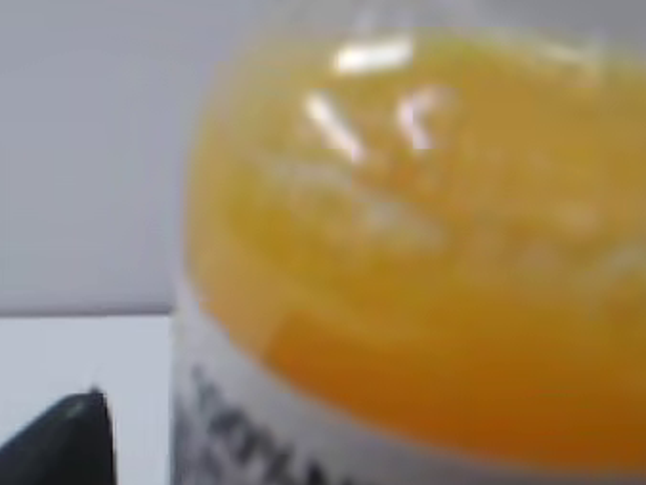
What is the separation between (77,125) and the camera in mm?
256

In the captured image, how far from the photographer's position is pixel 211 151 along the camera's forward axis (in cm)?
27.7

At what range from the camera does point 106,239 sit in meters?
0.271

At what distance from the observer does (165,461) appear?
0.218 m

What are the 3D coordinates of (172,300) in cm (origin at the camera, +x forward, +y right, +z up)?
(28.3, -4.5, -1.7)

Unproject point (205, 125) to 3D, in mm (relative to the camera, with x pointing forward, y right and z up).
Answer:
(269, -34, 34)

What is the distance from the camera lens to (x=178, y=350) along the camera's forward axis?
0.259 metres

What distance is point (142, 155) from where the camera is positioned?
0.262 metres

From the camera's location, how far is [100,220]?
26.8 centimetres

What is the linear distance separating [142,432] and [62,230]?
7.1cm

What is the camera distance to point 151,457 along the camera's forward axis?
0.219 metres

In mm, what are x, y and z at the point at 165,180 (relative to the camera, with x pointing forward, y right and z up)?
(267, -45, 18)

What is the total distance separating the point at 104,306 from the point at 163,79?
70 millimetres

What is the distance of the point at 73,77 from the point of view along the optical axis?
0.818 feet

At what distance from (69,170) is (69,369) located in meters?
0.055
